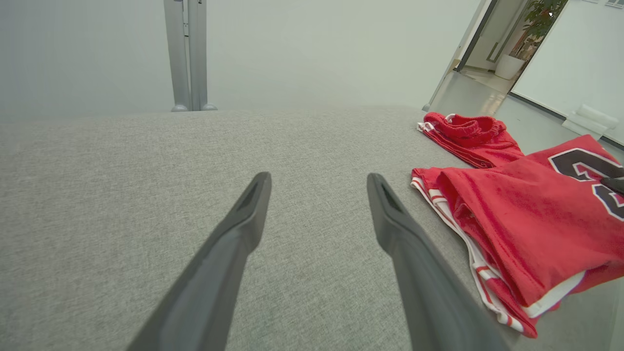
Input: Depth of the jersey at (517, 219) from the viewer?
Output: approx. 21.8 centimeters
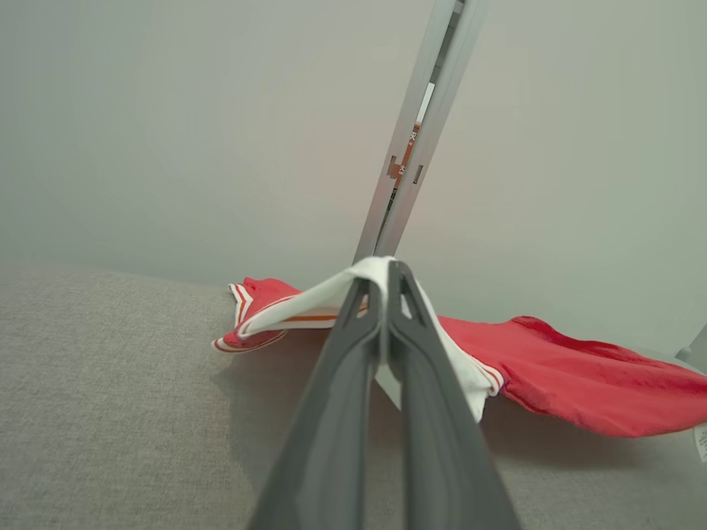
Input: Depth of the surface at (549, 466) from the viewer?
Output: approx. 25.6 centimeters
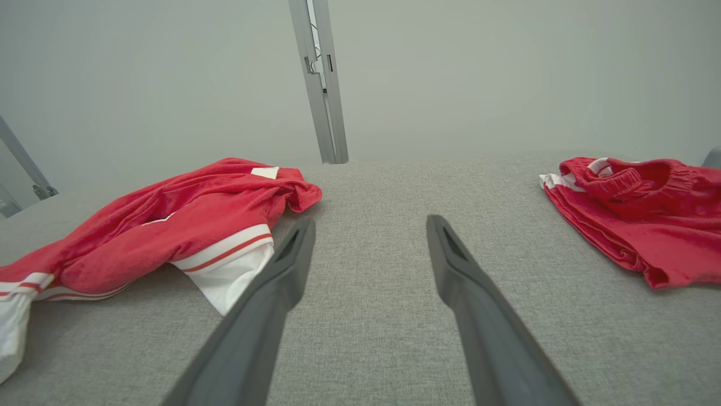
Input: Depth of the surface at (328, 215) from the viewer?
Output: approx. 31.1 centimeters
